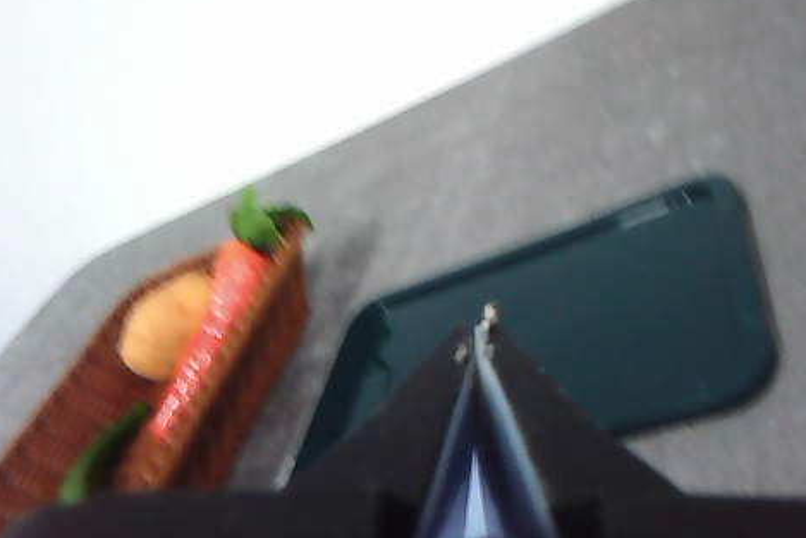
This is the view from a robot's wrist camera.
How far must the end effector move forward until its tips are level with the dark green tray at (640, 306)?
0.242 metres forward.
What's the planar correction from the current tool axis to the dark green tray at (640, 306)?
You'd move 0.083 metres to the right and 0.124 metres down.
